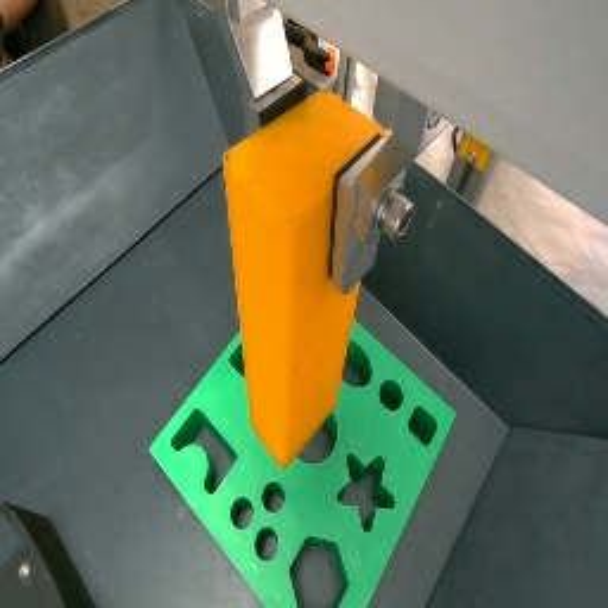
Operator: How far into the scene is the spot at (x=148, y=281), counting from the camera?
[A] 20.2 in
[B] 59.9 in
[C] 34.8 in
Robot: A
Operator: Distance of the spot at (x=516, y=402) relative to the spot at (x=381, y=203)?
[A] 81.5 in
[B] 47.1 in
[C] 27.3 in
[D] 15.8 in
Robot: D
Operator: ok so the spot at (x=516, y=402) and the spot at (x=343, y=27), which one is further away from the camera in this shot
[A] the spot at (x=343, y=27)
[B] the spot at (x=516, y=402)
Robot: B
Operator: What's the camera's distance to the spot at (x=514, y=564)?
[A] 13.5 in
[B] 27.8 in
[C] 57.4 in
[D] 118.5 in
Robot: A
